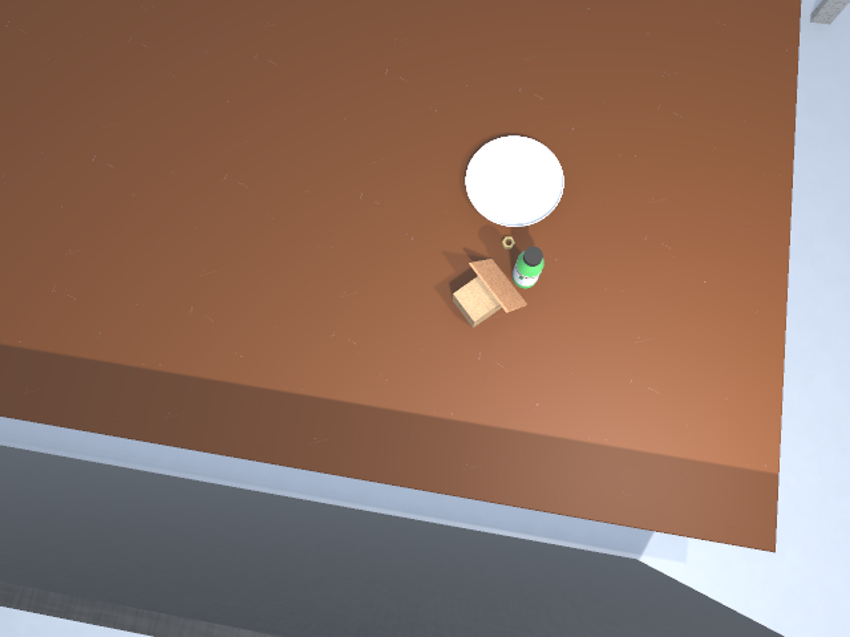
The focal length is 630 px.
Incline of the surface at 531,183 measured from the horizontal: 0 degrees
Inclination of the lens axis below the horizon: 77 degrees
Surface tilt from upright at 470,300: 89 degrees
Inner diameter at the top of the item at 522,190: 174 mm
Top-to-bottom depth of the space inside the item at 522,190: 16 mm
